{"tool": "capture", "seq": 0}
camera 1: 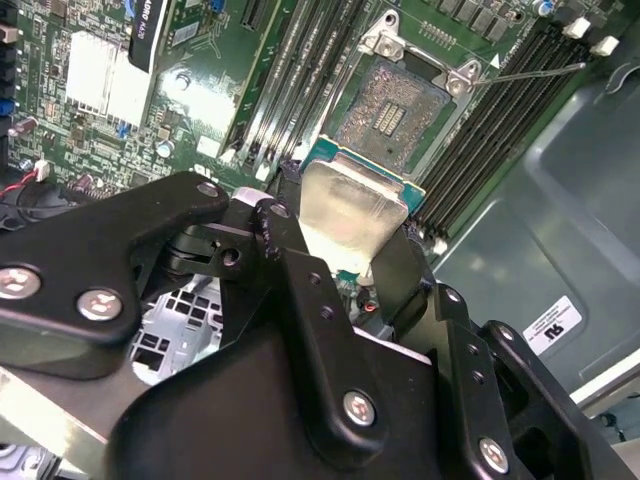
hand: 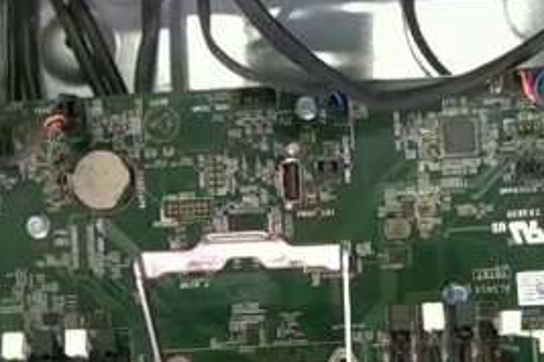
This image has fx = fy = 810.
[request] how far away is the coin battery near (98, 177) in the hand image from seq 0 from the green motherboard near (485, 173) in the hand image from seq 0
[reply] 5.2 in.
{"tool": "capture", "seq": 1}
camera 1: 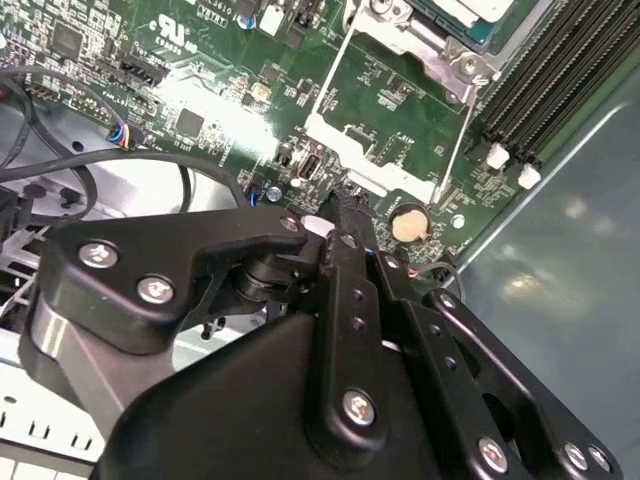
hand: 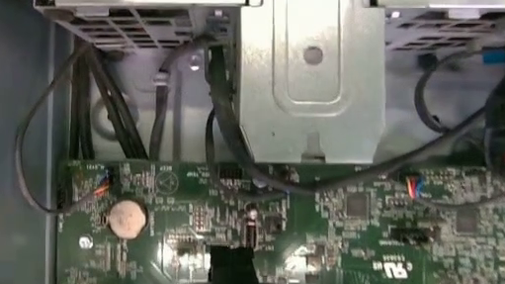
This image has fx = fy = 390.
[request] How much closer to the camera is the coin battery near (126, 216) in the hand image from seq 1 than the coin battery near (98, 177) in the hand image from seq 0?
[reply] 2.6 in.
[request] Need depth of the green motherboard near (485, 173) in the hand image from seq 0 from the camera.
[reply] 10.9 in.
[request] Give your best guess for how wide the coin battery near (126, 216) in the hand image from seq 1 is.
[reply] 0.8 in.
